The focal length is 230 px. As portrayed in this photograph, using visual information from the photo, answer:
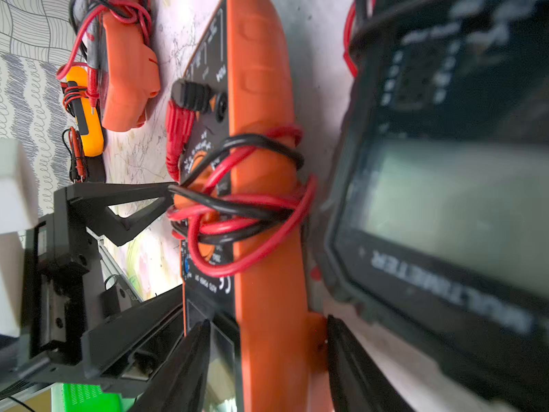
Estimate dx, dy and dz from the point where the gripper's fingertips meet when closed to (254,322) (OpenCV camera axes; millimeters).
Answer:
(-3, -16, -25)

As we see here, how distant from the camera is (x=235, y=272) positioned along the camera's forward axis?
73 millimetres

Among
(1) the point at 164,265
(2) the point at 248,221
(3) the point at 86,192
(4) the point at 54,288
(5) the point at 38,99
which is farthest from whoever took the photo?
(5) the point at 38,99

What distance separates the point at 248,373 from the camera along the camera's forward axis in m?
0.070

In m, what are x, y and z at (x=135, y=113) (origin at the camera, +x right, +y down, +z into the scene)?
(-0.136, -0.083, 0.217)

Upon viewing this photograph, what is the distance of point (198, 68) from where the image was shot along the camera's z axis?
0.097 m

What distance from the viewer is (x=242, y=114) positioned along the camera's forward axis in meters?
0.075

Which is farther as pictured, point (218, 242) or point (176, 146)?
point (176, 146)

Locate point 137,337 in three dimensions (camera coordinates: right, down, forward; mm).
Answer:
(-72, 64, 118)

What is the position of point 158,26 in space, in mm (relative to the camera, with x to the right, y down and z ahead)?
(-113, -161, 214)

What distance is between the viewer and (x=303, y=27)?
10.6 centimetres

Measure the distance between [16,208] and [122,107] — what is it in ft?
0.463

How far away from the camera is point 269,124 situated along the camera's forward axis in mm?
77

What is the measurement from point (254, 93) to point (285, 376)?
0.085 m

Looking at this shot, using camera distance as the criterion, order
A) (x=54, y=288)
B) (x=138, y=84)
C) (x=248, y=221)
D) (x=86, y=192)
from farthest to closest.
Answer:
(x=138, y=84), (x=86, y=192), (x=54, y=288), (x=248, y=221)

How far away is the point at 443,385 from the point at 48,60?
2.524 feet

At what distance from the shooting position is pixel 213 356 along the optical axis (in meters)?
0.089

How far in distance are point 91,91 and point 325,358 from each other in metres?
0.310

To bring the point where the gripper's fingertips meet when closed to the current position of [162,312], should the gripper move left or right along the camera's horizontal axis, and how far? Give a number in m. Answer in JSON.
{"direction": "left", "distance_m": 0.061}

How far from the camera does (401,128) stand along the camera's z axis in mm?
44

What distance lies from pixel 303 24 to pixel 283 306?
0.113 metres

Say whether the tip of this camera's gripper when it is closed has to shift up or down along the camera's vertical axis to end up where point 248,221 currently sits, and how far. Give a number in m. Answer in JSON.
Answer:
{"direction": "up", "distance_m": 0.044}

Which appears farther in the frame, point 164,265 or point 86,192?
point 164,265

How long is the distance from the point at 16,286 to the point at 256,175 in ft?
0.491

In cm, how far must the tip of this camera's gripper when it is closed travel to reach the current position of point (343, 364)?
3.4

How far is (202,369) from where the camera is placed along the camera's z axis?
3.21 inches

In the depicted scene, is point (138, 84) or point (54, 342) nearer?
point (54, 342)
